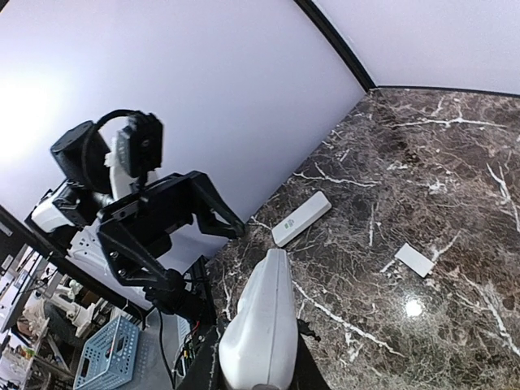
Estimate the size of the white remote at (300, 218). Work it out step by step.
Real span ≈ 13.6 cm
Endpoints: (274, 240), (326, 198)
Apparent span = √((326 - 274)² + (240 - 198)²) = 67 px
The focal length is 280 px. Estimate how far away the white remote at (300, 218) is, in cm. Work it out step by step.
Depth = focal length · real span / apparent span = 280 · 13.6 / 67 = 56.8 cm
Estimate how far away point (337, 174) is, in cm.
58.9
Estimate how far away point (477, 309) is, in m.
0.223
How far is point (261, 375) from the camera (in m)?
0.056
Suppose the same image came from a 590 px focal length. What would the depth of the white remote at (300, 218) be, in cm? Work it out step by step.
Depth = focal length · real span / apparent span = 590 · 13.6 / 67 = 119.8 cm
